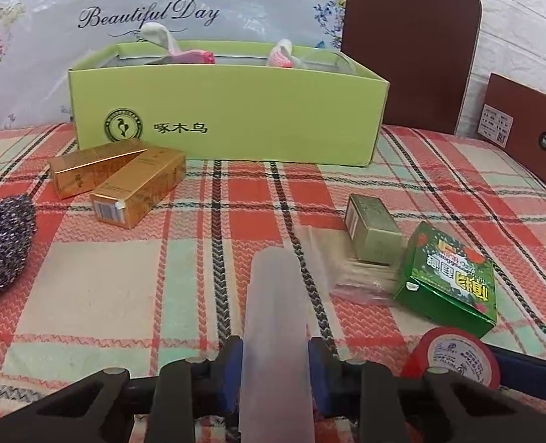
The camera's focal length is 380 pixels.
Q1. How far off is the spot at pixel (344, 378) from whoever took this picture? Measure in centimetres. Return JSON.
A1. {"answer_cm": 9.5}

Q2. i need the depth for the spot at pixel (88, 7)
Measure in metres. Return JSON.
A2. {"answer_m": 0.363}

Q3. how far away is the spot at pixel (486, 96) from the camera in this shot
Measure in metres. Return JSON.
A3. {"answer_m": 0.511}

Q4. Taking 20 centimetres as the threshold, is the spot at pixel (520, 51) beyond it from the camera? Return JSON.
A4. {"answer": true}

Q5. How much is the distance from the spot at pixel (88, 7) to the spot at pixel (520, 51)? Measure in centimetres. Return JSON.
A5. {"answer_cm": 65.7}

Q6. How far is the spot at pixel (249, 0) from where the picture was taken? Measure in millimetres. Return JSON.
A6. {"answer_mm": 397}

